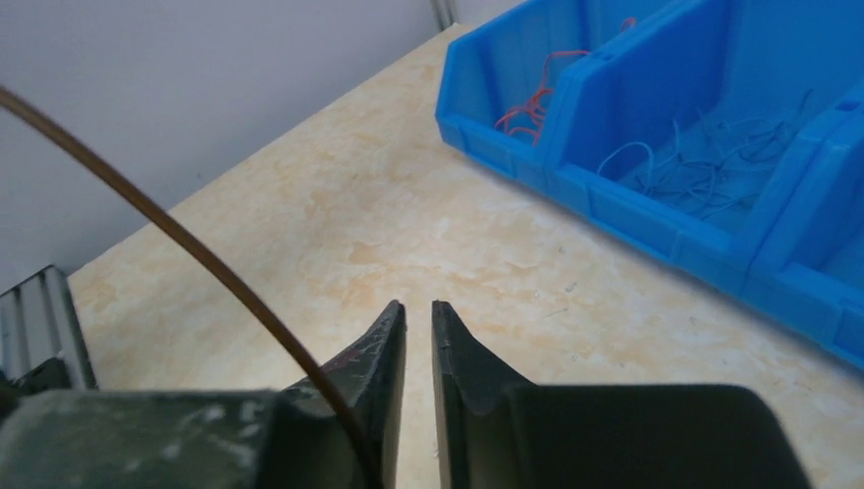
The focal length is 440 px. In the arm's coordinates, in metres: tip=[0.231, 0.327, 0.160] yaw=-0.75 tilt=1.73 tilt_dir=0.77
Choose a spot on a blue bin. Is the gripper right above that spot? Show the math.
Blue bin: pixel (694, 143)
Going straight down, the gripper lands at: (498, 481)
Gap right in the picture ≈ 0.210 m
Gap up in the picture ≈ 0.252 m
Picture right, in the arm's axes = (cos(yaw), sin(yaw)) = (cos(-0.75), sin(-0.75)) = (0.732, -0.682)
Picture up, in the arm's axes = (-sin(yaw), cos(yaw)) = (0.682, 0.732)
Move = gap right · picture right + gap up · picture up = 0.210 · (0.732, -0.682) + 0.252 · (0.682, 0.732) = (0.326, 0.041) m
New position = tip + move = (0.231, 0.327) + (0.326, 0.041) = (0.557, 0.368) m
Distance to move = √(0.326² + 0.041²) = 0.329 m
Lined up (within 0.02 m)? 0.329 ≥ 0.02, so no
